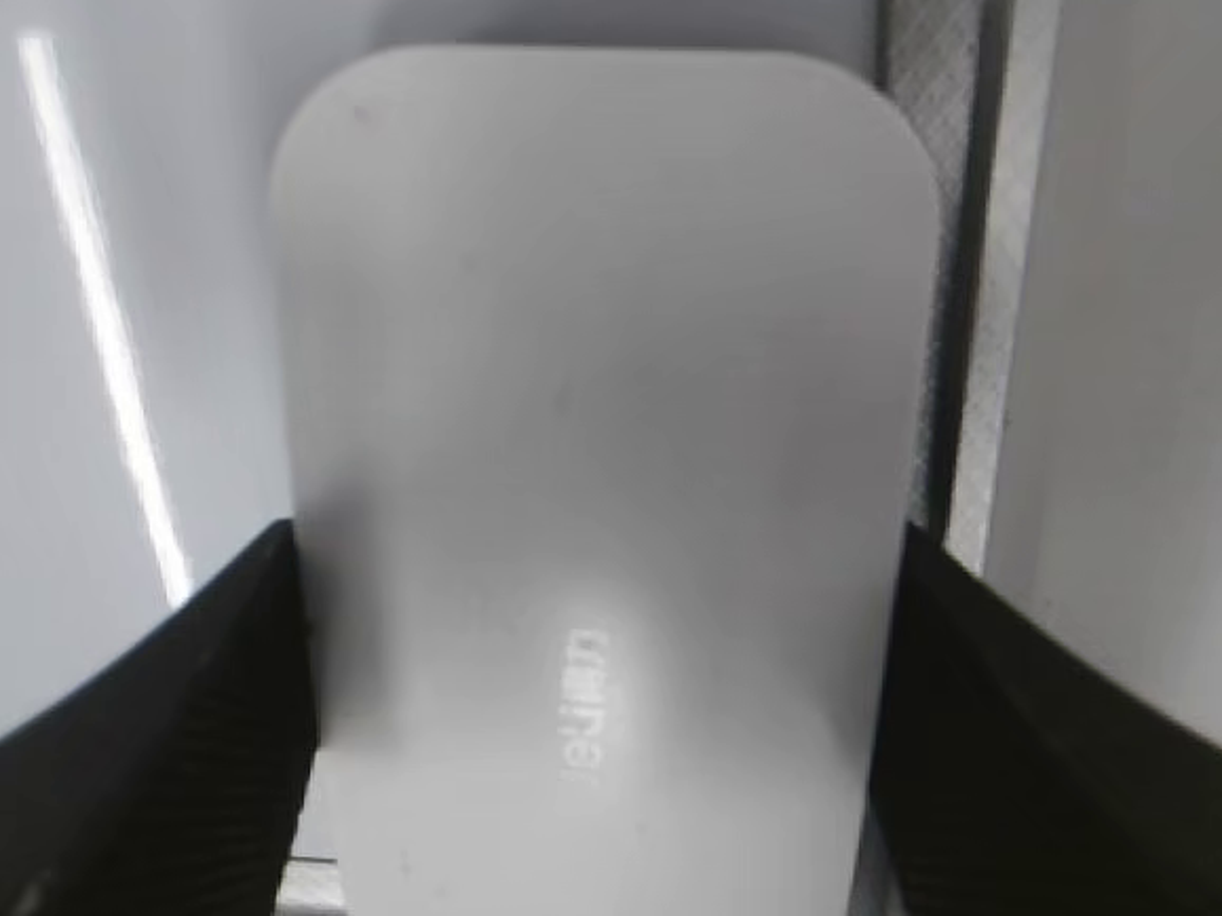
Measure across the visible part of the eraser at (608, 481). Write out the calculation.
True span ≈ 6.0 cm
Opposite edges: (296, 481), (910, 481)
Span in pixels = 910 − 296 = 614 px
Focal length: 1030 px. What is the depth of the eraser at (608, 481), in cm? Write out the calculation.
Depth = focal length × true span ÷ span in pixels = 1030 × 6.0 ÷ 614 = 10.1 cm
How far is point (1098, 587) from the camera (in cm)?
14.1
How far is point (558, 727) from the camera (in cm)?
11.1
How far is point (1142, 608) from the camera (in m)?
0.142
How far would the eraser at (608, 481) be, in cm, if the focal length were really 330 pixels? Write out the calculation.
Depth = focal length × true span ÷ span in pixels = 330 × 6.0 ÷ 614 = 3.2 cm
